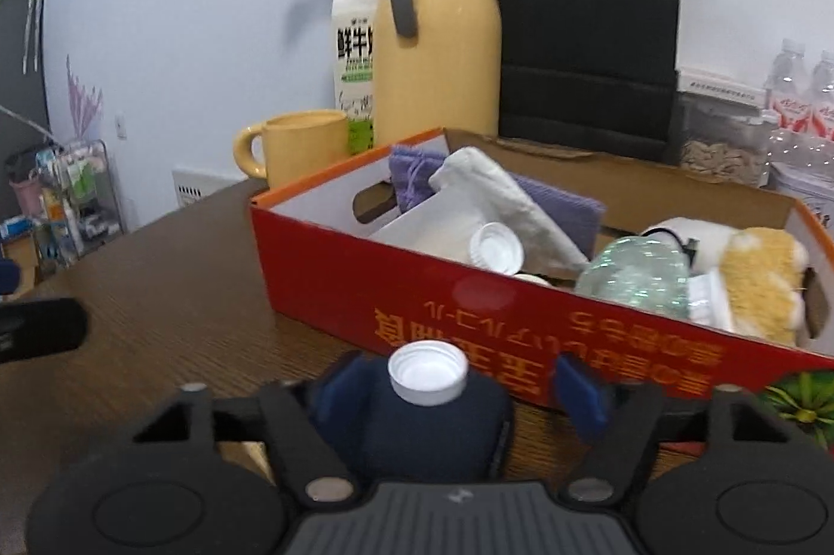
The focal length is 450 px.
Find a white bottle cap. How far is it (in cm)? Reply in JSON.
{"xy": [426, 372], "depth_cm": 15.8}
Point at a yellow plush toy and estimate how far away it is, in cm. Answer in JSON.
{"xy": [761, 264], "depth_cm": 20.7}
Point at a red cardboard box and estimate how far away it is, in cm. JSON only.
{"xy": [376, 296], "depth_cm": 20.0}
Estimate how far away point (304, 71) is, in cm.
75.9
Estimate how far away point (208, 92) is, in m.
0.895
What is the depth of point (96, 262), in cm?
30.0
